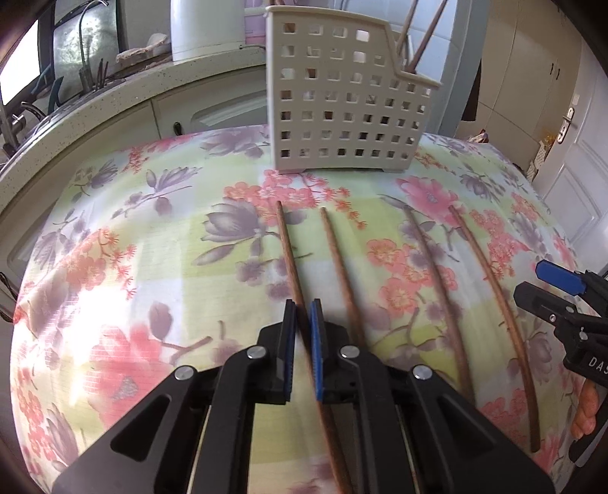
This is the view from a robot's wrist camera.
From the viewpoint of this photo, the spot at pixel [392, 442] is 0.040 m away.
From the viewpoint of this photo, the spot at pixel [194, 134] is 0.262 m away.
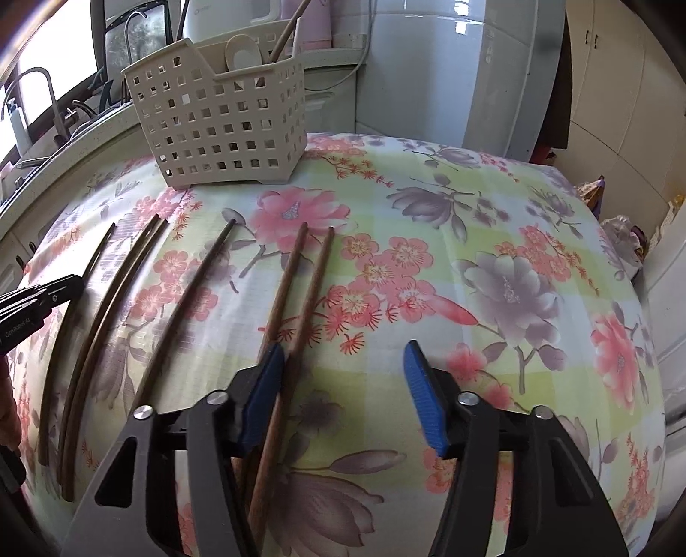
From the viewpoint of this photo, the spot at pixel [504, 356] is 0.126 m away.
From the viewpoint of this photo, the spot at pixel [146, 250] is 0.174 m away.
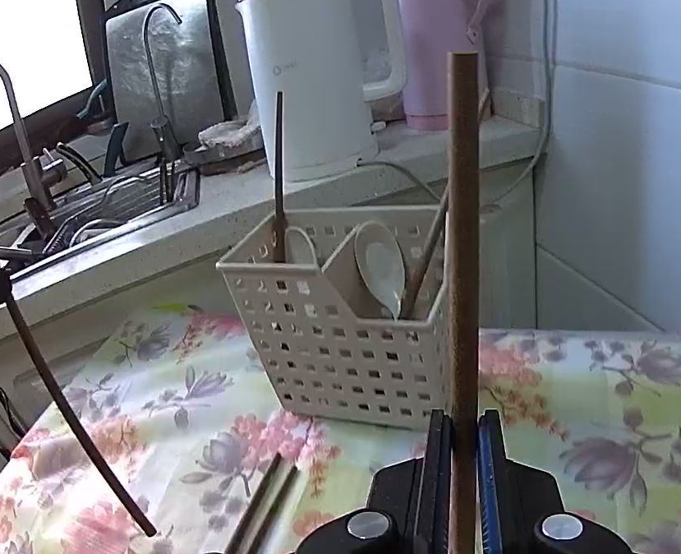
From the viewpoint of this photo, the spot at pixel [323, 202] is 0.629 m away.
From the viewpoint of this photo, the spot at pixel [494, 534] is 0.073 m away.
